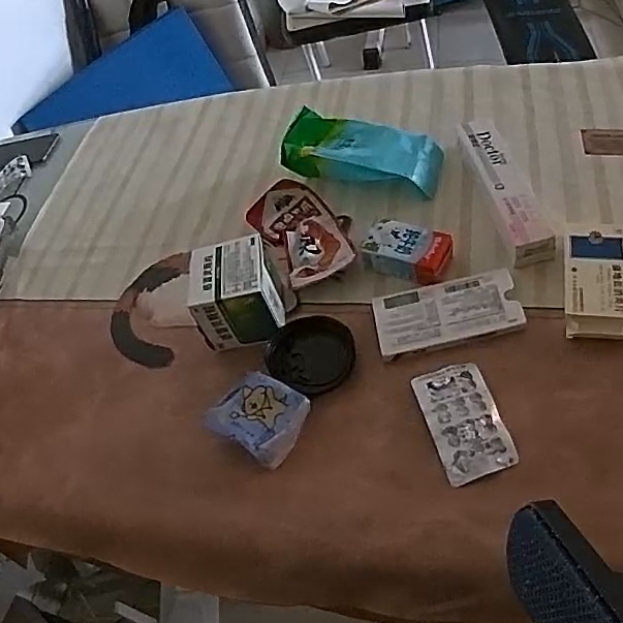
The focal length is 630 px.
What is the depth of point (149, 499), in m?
0.597
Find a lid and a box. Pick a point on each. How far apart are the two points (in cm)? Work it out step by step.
Lid: at (311, 353), depth ≈ 63.5 cm
Box: at (237, 307), depth ≈ 62.7 cm
Offset across the image ≈ 8.8 cm
Depth offset = 63.5 - 62.7 = 0.8 cm
Straight-line distance = sqrt(offset across the image^2 + depth offset^2) = sqrt(8.8^2 + 0.8^2) = 8.8 cm
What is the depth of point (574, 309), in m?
0.556
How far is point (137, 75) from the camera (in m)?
1.284
